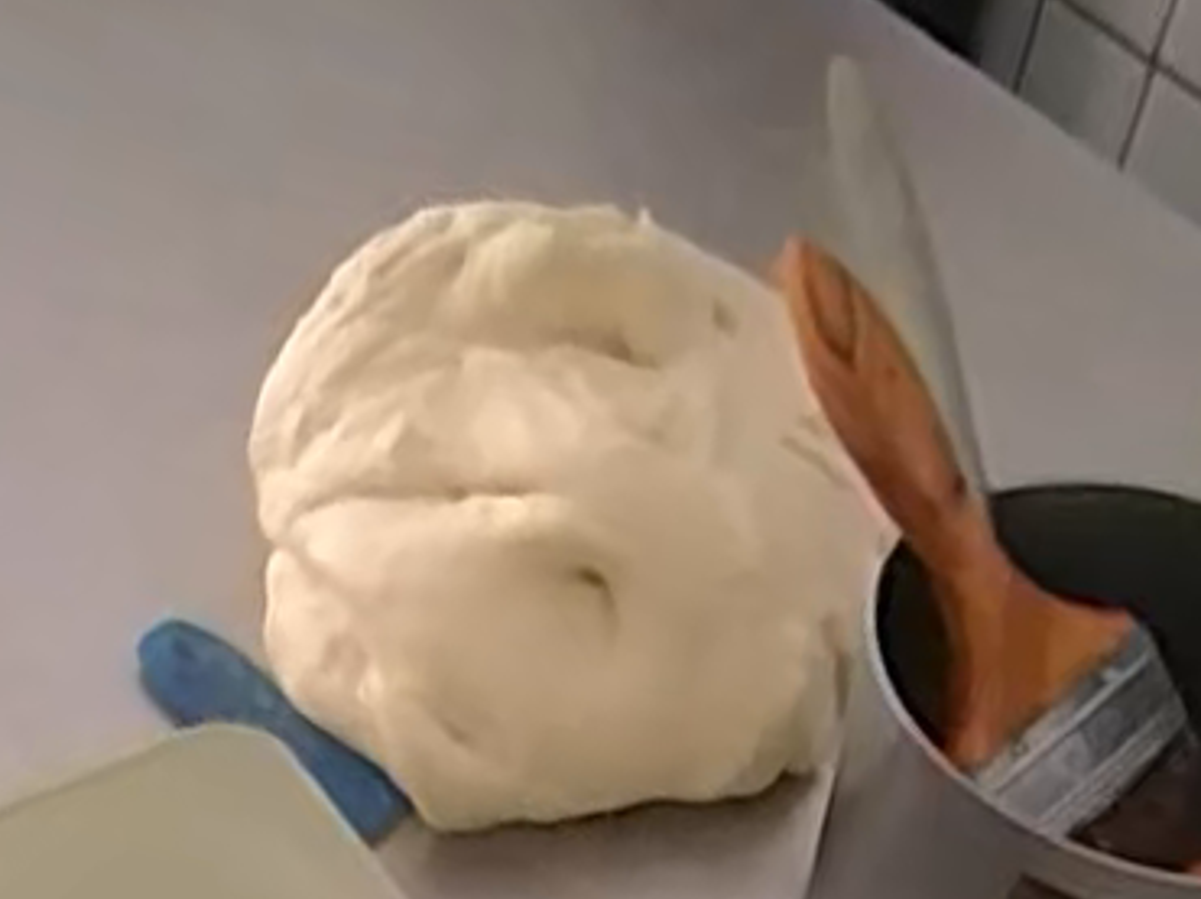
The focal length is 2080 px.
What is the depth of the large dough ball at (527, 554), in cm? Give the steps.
Edge pixels: (257, 522), (889, 522)
True span ≈ 18.0 cm
Span in pixels = 889 − 257 = 632 px
Distance = focal length × true span ÷ span in pixels = 2080 × 18.0 ÷ 632 = 59.2 cm
